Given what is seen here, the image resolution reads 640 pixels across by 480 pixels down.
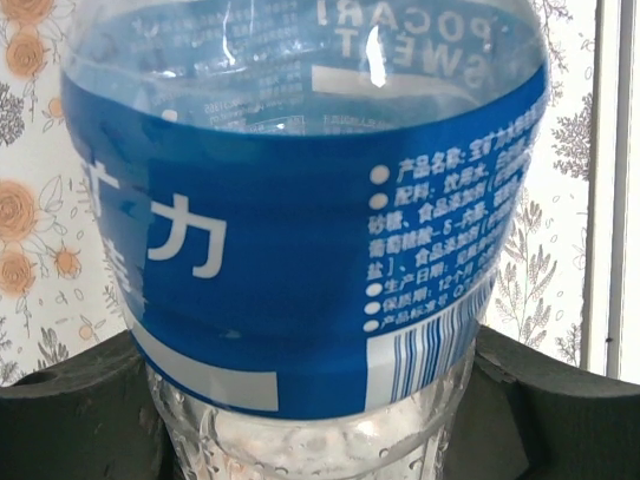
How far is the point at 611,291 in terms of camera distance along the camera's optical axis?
0.950 feet

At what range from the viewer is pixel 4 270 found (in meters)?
0.31

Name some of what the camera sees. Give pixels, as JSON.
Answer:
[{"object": "blue label", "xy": [305, 245]}]

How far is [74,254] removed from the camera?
0.30m

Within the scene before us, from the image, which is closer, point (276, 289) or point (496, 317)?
point (276, 289)

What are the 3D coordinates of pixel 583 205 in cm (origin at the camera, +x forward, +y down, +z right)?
(28.9, -2.1, 16.4)

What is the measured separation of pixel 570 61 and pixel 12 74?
1.199ft

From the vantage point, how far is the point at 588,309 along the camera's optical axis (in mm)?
290

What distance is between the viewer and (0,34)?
305 mm

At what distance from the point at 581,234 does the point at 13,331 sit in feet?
1.24

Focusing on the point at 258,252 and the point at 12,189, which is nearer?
the point at 258,252

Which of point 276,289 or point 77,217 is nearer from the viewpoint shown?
point 276,289

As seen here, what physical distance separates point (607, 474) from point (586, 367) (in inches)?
12.13

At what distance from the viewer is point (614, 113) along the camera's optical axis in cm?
28.7

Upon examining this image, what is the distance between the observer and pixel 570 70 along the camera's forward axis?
28.7cm

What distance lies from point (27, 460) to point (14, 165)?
1.096 feet

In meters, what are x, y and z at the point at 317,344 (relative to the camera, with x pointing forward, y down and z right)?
(0.053, 0.012, 0.000)

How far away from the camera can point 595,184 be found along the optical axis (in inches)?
11.36
